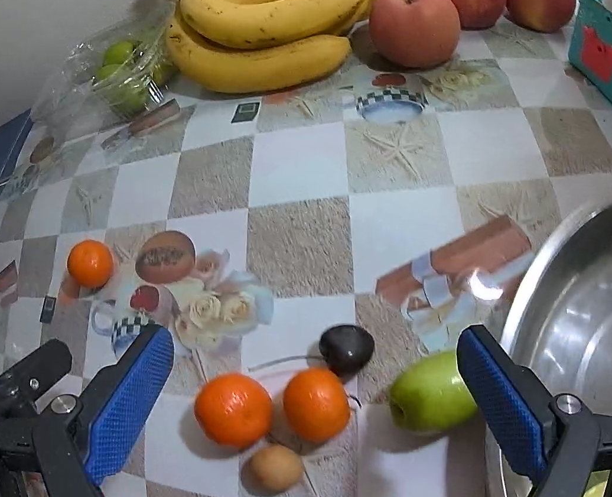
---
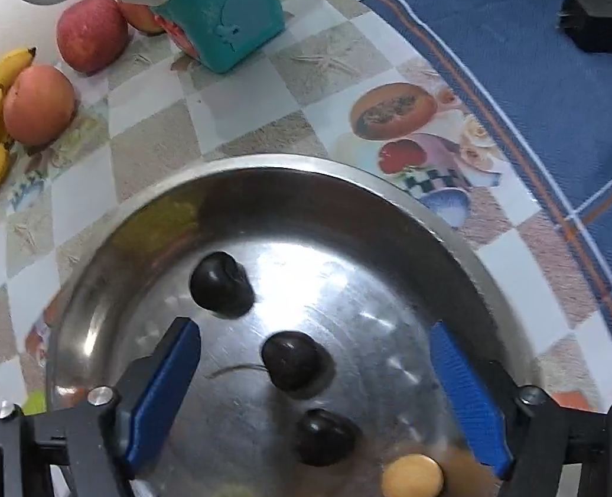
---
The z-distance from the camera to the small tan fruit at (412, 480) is 12 cm.
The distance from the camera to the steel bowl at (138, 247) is 18 cm.
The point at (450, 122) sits 19 cm from the camera.
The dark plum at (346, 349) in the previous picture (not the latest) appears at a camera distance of 17 cm.
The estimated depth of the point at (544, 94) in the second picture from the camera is 18 cm.
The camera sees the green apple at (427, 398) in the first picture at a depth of 14 cm.
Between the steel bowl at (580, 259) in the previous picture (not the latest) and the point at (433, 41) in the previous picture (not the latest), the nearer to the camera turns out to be the steel bowl at (580, 259) in the previous picture (not the latest).
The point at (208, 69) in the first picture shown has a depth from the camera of 27 cm.
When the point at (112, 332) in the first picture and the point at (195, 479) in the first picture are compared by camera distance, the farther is the point at (112, 332) in the first picture.
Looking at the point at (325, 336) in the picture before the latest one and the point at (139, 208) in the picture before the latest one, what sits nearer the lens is the point at (325, 336) in the picture before the latest one.
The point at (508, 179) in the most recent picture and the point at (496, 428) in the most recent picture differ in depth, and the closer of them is the point at (496, 428) in the most recent picture.
